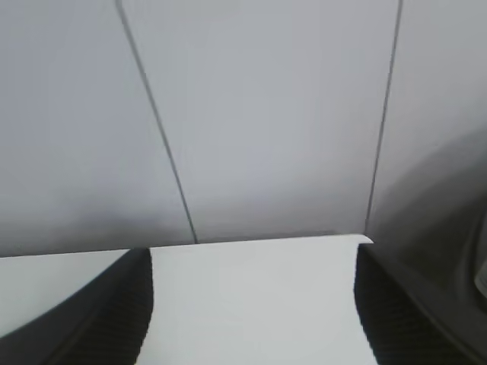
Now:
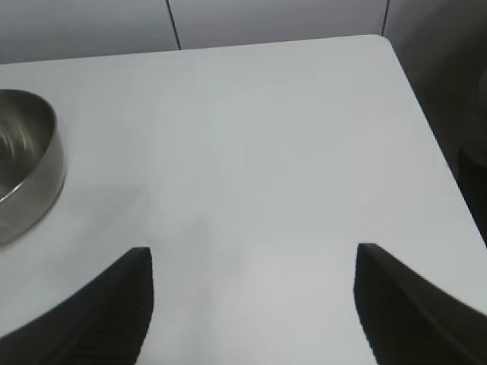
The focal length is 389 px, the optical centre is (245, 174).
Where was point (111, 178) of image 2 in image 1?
out of view
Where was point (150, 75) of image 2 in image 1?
hidden
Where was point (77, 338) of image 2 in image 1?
on the gripper
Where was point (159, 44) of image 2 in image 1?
hidden
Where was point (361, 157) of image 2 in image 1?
out of view
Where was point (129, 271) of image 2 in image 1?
on the gripper
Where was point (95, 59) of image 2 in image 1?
hidden
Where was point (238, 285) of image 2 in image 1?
out of view
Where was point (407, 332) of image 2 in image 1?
on the gripper
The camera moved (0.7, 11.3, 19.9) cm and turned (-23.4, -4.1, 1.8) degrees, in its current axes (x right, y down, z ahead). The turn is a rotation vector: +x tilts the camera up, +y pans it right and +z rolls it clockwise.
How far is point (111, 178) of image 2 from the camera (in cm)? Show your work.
Same point in image 1: out of view, so can't triangulate
Depth by eye: about 41.8 cm
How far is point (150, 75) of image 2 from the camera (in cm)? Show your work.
Same point in image 1: hidden, so can't triangulate
Depth by eye: about 54.0 cm
